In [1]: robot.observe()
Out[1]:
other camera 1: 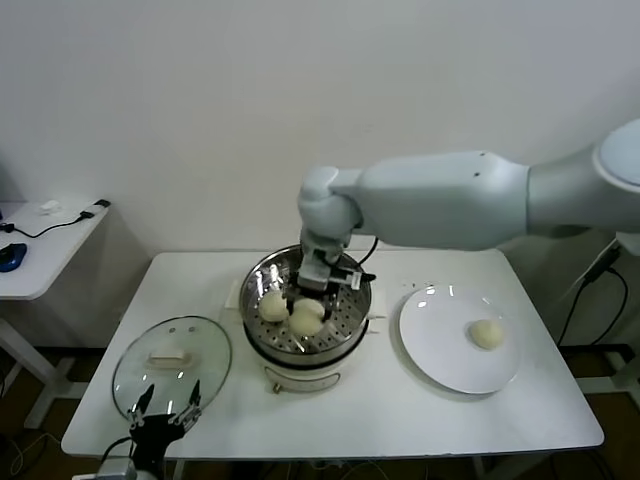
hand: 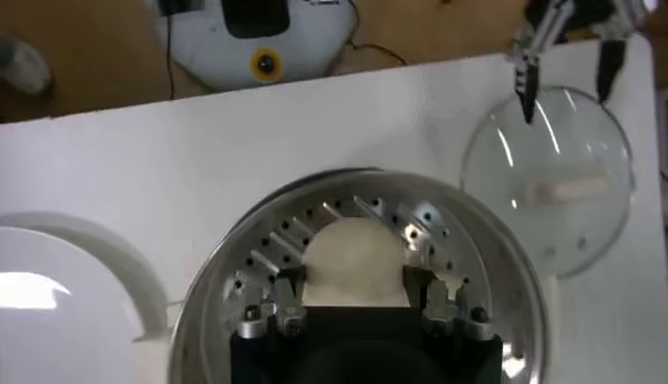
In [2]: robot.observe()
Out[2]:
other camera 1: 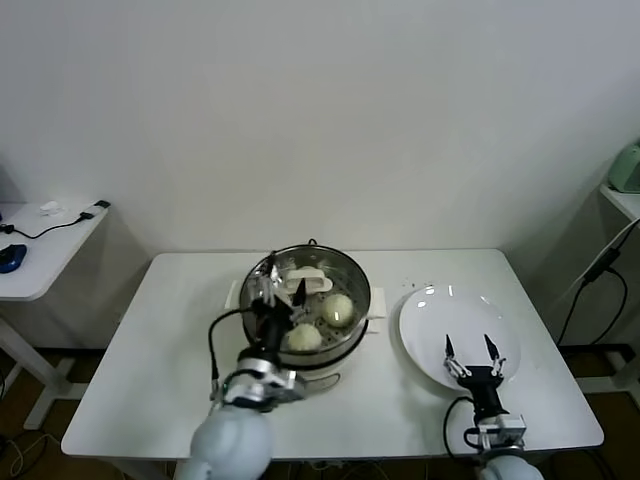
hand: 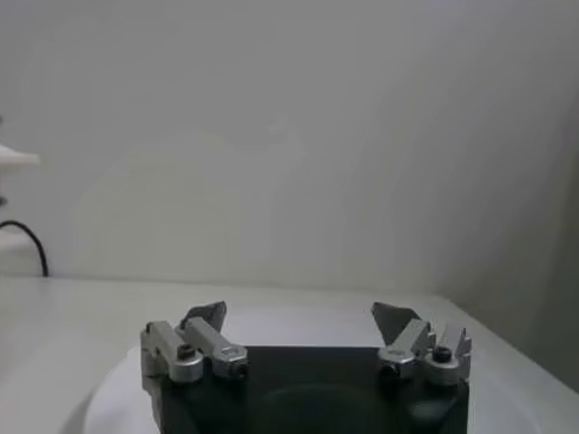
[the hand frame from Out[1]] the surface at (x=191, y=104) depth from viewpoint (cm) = 43
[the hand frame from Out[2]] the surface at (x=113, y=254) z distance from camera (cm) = 59
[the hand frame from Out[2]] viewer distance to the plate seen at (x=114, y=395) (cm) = 27
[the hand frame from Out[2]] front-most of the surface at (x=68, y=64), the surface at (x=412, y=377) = surface at (x=412, y=377)
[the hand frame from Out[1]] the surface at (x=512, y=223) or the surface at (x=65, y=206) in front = surface at (x=65, y=206)
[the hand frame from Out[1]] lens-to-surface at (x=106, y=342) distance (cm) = 42
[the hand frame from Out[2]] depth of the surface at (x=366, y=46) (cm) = 57
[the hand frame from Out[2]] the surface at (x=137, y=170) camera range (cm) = 58
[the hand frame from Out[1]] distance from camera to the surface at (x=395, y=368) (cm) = 12
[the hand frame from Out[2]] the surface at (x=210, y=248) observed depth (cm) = 60
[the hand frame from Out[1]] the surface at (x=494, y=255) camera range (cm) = 29
